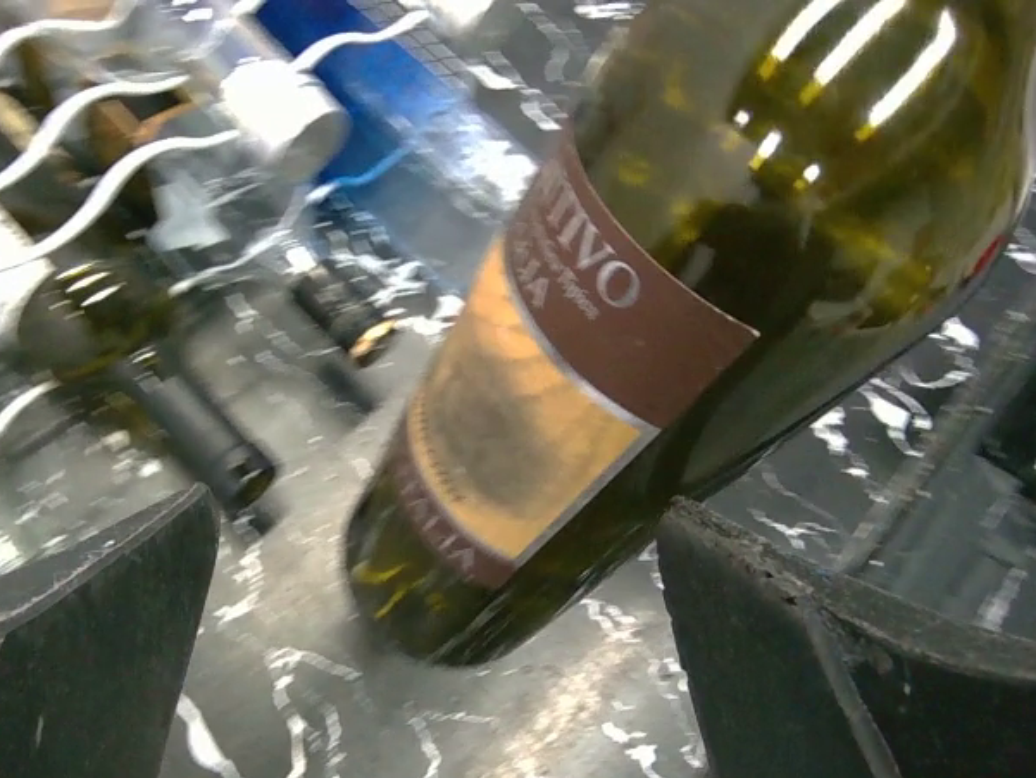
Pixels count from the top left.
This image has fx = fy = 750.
Input: Turning the photo upside down by spinning it 180 degrees, on which side would the wine bottle at column 764, row 219 appear, left or right?
Output: Left.
Input: To tow the wine bottle at column 764, row 219 toward the nearer side edge of the picture, do you pull it left?
Output: No.
